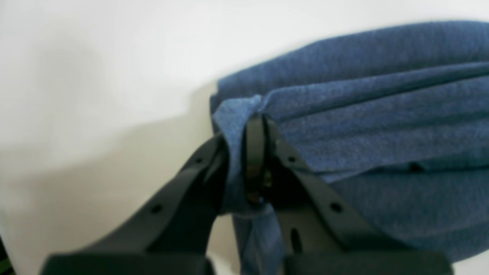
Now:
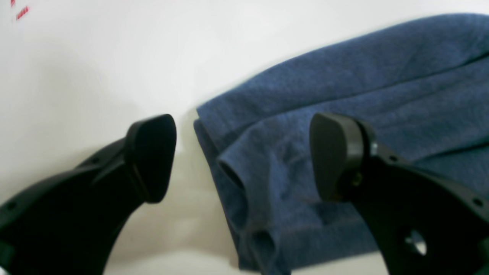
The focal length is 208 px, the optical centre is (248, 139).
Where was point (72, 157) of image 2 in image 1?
[89, 153]
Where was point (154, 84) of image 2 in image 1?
[196, 83]
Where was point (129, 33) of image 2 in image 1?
[175, 22]
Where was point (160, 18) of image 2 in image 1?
[213, 9]
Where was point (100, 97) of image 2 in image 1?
[132, 90]
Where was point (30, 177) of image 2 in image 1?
[39, 169]
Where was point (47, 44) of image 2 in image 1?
[78, 22]
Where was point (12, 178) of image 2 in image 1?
[17, 168]
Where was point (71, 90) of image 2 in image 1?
[99, 77]
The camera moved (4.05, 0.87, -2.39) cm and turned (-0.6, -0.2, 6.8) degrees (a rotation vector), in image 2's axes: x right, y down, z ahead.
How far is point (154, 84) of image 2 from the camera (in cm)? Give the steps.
Same point in image 1: (196, 83)
Lens distortion: small
With the camera's turn undone = (196, 83) rotated by (0.6, 0.2, -6.8) degrees = (190, 87)
Shift in x = 190 - 154 = 36 px
Pixels from centre = 190 - 248 = -58 px
Depth = (focal length * move right - pixels from centre * move ahead) / shift = (208 * 4.05 - (-58) * (-2.39)) / 36 = (842.4 - 138.62) / 36 = 703.78 / 36 = 19.5 cm
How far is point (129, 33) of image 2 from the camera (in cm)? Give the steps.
Same point in image 1: (175, 22)
Lens distortion: small
With the camera's turn undone = (175, 22) rotated by (0.6, 0.2, -6.8) degrees = (162, 29)
Shift in x = 162 - 129 = 33 px
Pixels from centre = 162 - 248 = -86 px
Depth = (focal length * move right - pixels from centre * move ahead) / shift = (208 * 4.05 - (-86) * (-2.39)) / 33 = (842.4 - 205.54) / 33 = 636.86 / 33 = 19.3 cm
